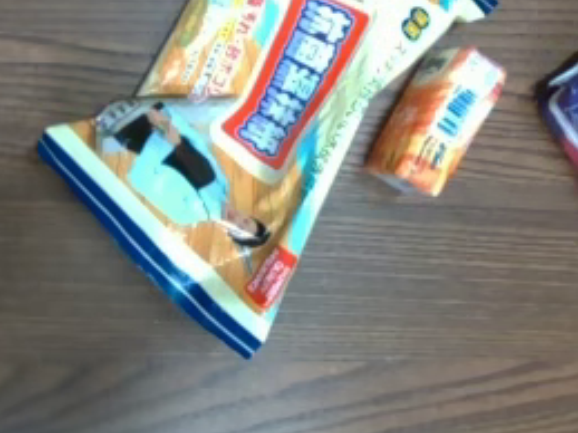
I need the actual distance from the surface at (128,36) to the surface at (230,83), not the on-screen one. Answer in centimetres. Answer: 6.0
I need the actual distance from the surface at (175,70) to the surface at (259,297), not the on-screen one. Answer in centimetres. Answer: 12.0
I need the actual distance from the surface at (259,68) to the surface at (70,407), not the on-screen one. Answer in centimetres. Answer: 19.8
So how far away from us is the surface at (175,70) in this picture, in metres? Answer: 0.359
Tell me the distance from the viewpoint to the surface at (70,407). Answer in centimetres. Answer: 37.7
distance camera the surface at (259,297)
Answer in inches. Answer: 13.1
